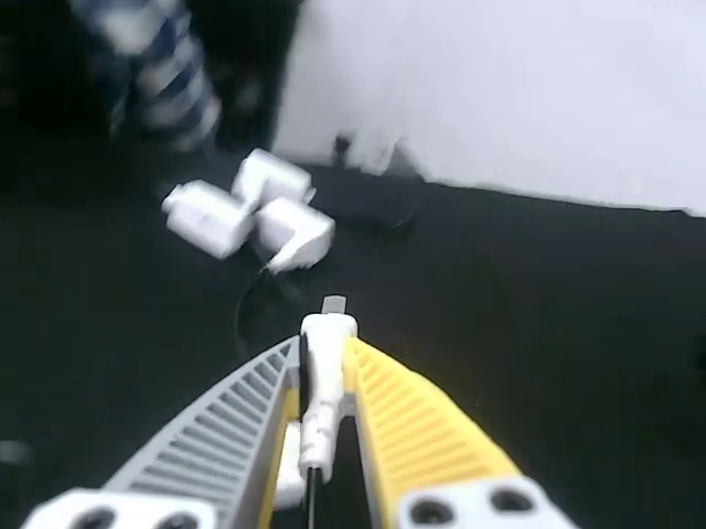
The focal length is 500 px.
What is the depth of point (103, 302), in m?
0.284
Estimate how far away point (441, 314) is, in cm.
35.8
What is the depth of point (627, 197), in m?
0.818
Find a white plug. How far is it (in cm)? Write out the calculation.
Position in the image: (210, 217)
Edges: (171, 192), (244, 241)
Apparent size = √((244 - 171)² + (241 - 192)²) = 88 px
Actual size ≈ 6.0 cm
Distance = focal length · actual size / apparent size = 500 · 6.0 / 88 = 34.1 cm
